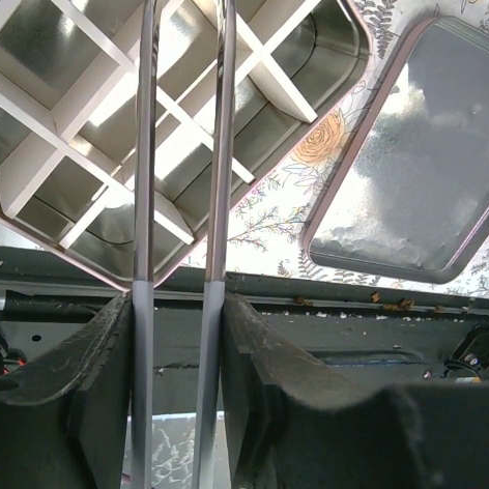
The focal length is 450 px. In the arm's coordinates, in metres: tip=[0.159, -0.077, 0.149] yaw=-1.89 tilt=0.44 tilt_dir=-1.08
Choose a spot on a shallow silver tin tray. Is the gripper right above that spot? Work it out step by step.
Shallow silver tin tray: at (473, 110)
Where the gripper would land: (124, 185)
Error right in the image ≈ 0.272 m
Error up in the image ≈ 0.007 m
Image right, in the arm's axes = (cos(yaw), sin(yaw)) = (cos(-1.89), sin(-1.89)) = (-0.314, -0.949)
Image up, in the arm's axes = (-sin(yaw), cos(yaw)) = (0.949, -0.314)
Move = error right × image right + error up × image up = 0.272 × (-0.314, -0.949) + 0.007 × (0.949, -0.314) = (-0.079, -0.260) m
Target = tip + move = (0.159, -0.077) + (-0.079, -0.260) = (0.080, -0.337) m
Length of the move = √((-0.079)² + (-0.260)²) = 0.272 m
Lined up (within 0.02 m)? 0.272 ≥ 0.02, so no
